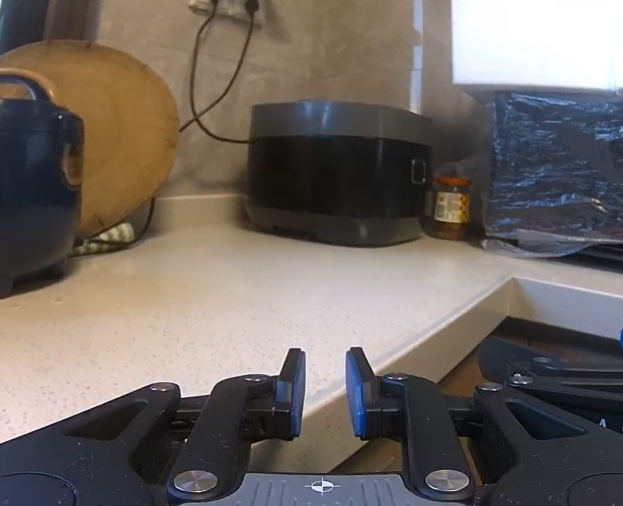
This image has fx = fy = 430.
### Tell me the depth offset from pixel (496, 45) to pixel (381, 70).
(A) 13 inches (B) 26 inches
(A)

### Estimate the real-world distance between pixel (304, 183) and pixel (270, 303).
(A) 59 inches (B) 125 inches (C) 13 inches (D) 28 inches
(C)

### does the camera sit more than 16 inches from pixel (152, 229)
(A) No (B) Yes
(B)

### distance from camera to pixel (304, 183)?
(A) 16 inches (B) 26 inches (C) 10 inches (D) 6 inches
(B)

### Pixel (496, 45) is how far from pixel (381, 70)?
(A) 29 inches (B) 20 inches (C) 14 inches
(C)

